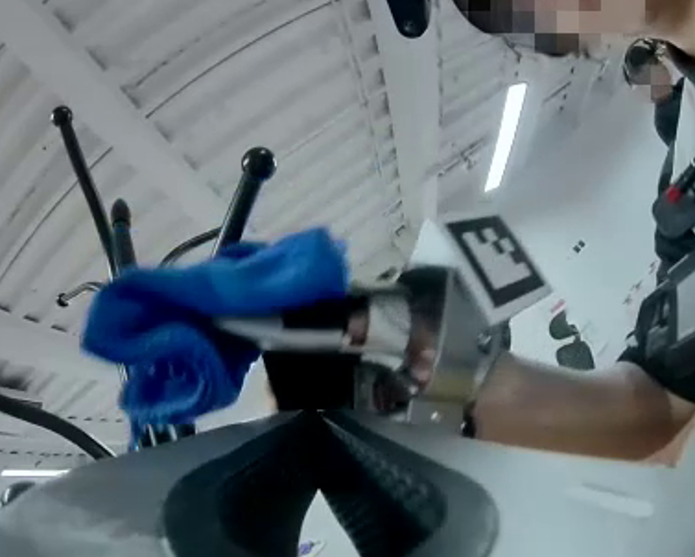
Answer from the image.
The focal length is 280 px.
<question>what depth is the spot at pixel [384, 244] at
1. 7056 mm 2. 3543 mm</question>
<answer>2</answer>
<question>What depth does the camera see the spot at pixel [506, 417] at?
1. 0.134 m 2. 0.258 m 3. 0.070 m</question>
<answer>1</answer>
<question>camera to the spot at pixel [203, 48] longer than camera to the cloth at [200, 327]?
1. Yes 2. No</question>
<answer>1</answer>
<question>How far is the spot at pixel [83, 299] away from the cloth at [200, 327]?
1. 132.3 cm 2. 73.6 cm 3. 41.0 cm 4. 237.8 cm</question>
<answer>4</answer>
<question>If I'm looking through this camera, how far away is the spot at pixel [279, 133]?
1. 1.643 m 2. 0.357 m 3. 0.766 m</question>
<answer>1</answer>
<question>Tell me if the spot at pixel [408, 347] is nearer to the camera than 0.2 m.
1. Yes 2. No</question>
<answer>1</answer>
